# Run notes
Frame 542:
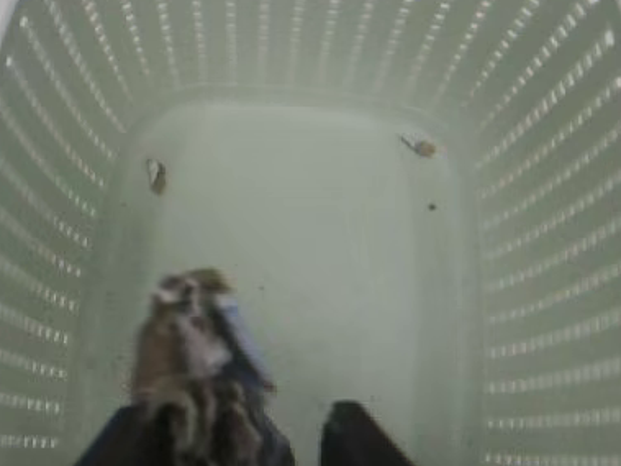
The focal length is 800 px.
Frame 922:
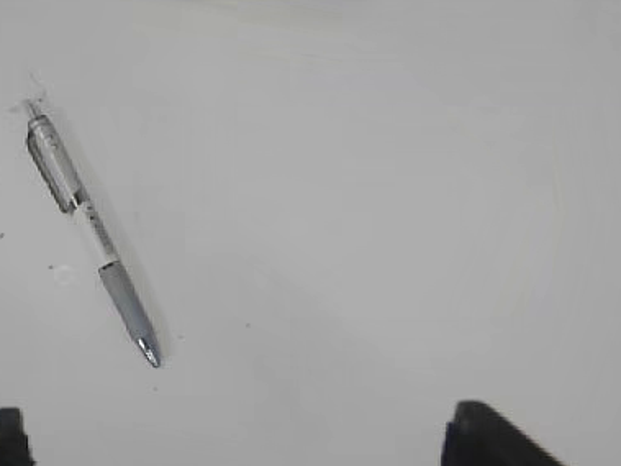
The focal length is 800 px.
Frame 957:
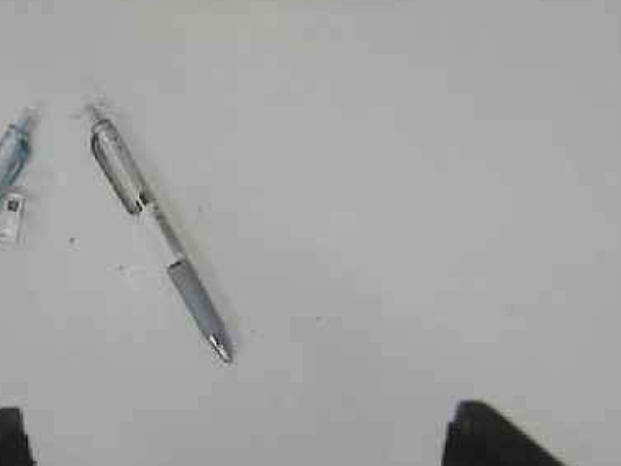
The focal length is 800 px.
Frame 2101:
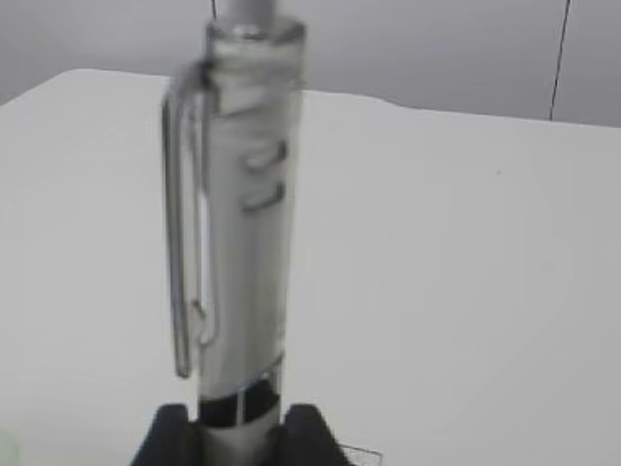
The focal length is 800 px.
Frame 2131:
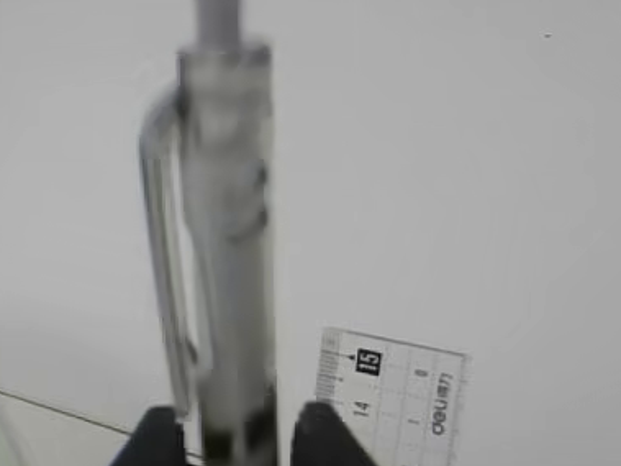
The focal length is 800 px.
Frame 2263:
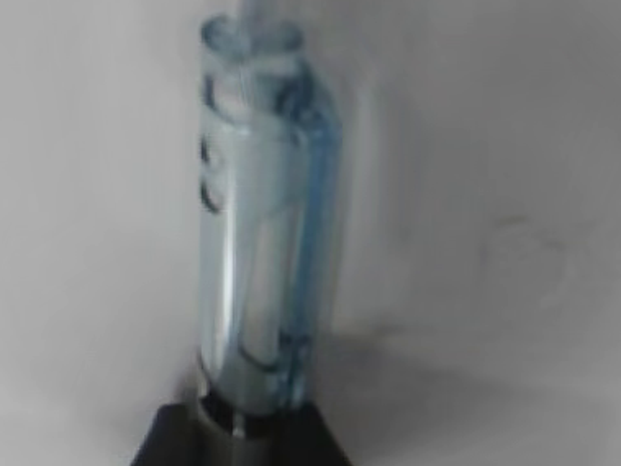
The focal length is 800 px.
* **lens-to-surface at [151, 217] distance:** 10.1 cm
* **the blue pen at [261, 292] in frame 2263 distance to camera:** 10.0 cm
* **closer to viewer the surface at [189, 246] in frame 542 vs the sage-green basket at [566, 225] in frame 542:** the sage-green basket at [566, 225] in frame 542
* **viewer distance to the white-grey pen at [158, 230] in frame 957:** 39.7 cm
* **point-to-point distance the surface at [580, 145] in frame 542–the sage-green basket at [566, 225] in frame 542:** 2.2 cm
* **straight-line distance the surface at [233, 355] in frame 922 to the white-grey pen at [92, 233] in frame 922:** 9.2 cm
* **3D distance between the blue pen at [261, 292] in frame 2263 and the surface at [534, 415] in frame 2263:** 4.3 cm
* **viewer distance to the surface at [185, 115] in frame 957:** 41.4 cm
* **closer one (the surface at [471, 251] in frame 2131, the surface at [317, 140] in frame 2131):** the surface at [471, 251] in frame 2131
